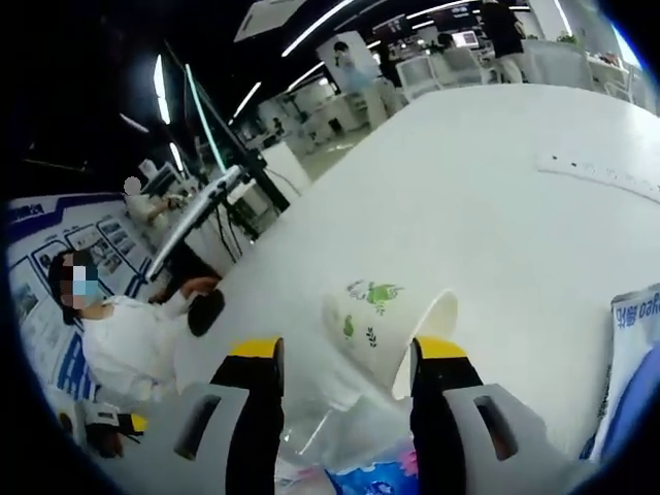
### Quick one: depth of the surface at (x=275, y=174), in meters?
1.778 meters or so.

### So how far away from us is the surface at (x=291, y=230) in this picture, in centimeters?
The camera is 39.5 centimeters from the surface at (x=291, y=230).

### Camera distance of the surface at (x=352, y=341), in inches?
Its depth is about 4.9 inches.

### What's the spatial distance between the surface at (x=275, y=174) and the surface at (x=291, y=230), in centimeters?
They're about 156.8 centimeters apart.

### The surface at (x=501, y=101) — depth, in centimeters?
Depth: 37.3 centimeters.

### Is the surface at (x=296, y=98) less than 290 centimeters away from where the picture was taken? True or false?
false

